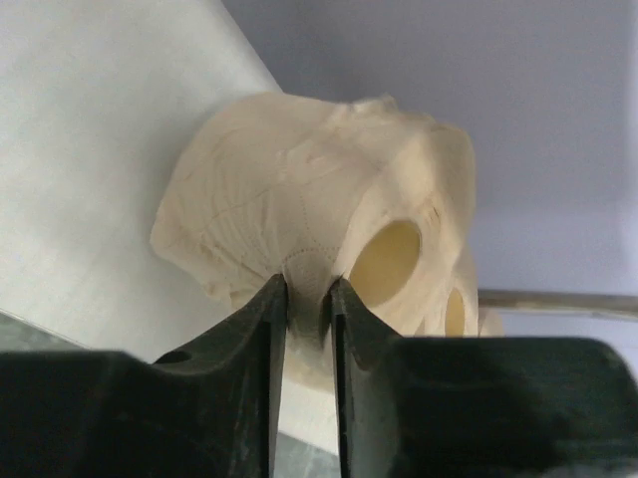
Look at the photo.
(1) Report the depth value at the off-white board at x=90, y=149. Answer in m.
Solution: Estimated at 0.170 m.
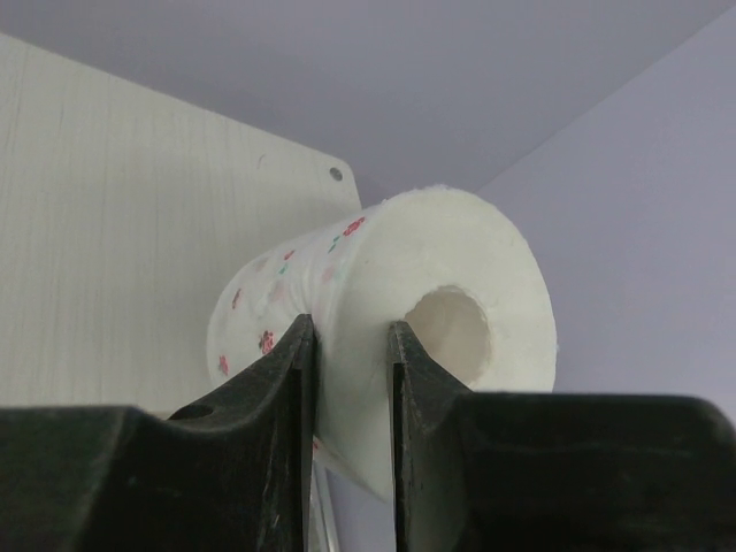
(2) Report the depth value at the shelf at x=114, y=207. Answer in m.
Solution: Estimated at 0.226 m.
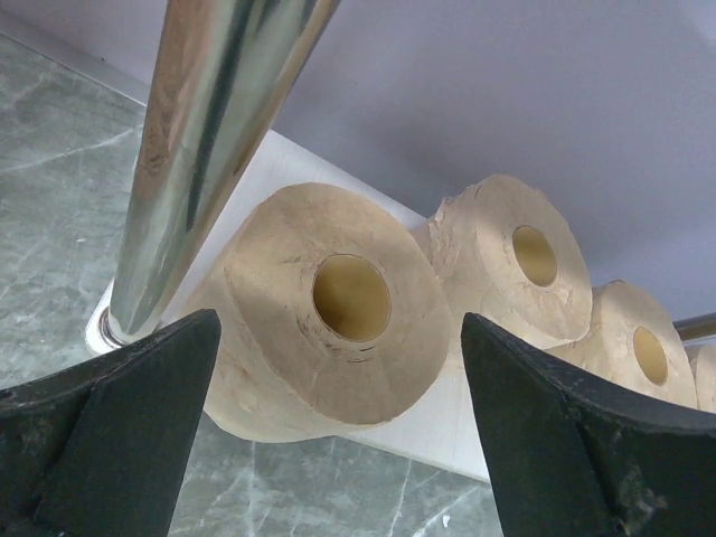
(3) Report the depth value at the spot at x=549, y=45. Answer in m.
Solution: Estimated at 0.306 m.
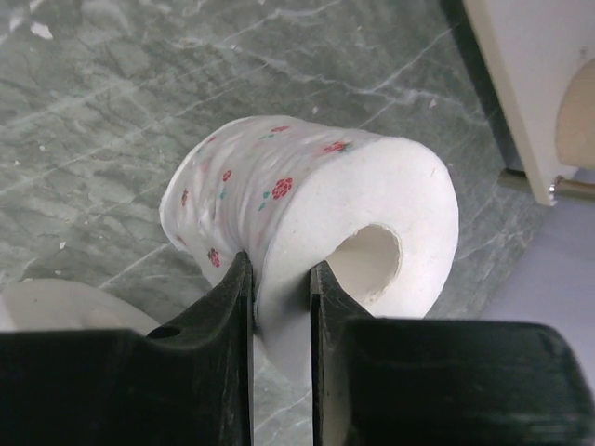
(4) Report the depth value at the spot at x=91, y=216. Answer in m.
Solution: Estimated at 0.225 m.
